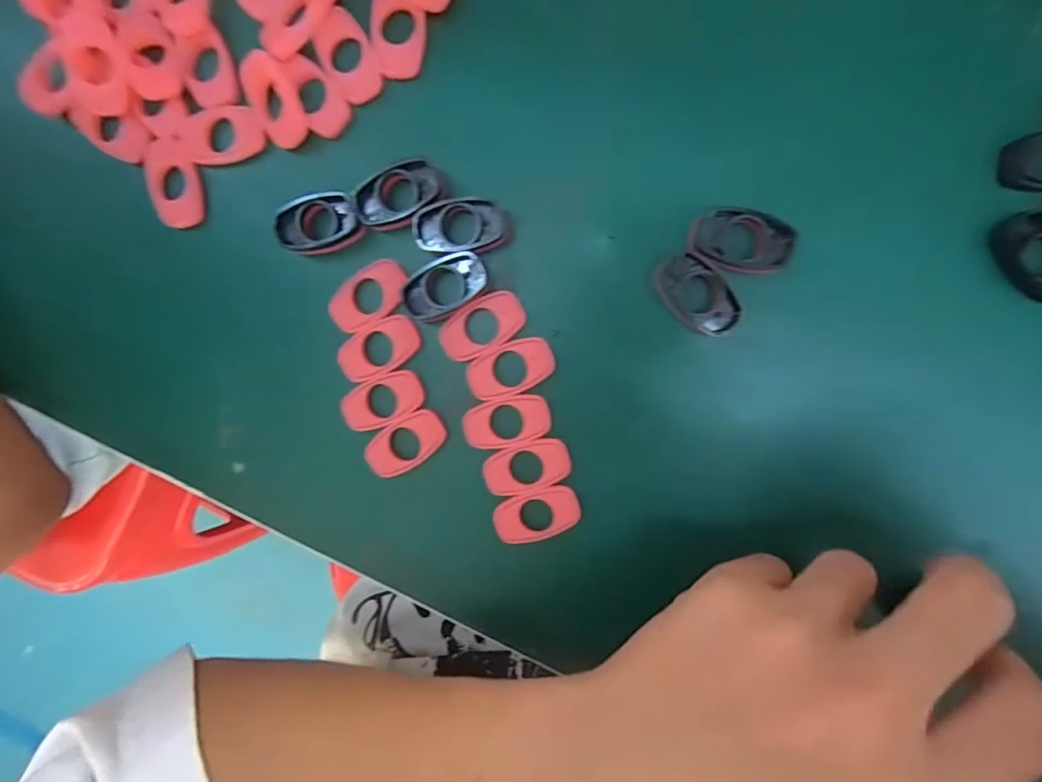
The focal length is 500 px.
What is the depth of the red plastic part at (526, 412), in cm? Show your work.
Endpoints: (463, 431), (550, 413)
Physical size ≈ 3.3 cm
Size in pixels = √((550 - 463)² + (431 - 413)²) = 89 px
Depth = focal length × physical size / size in pixels = 500 × 3.3 / 89 = 18.5 cm
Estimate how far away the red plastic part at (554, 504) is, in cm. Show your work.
Endpoints: (494, 529), (579, 502)
Physical size ≈ 3.4 cm
Size in pixels = √((579 - 494)² + (529 - 502)²) = 89 px
Depth = focal length × physical size / size in pixels = 500 × 3.4 / 89 = 19.1 cm
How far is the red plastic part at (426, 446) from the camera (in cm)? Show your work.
Endpoints: (370, 468), (440, 419)
Physical size ≈ 3.3 cm
Size in pixels = √((440 - 370)² + (468 - 419)²) = 85 px
Depth = focal length × physical size / size in pixels = 500 × 3.3 / 85 = 19.4 cm
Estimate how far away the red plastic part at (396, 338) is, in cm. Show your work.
Endpoints: (339, 367), (417, 329)
Physical size ≈ 3.3 cm
Size in pixels = √((417 - 339)² + (367 - 329)²) = 87 px
Depth = focal length × physical size / size in pixels = 500 × 3.3 / 87 = 19.0 cm
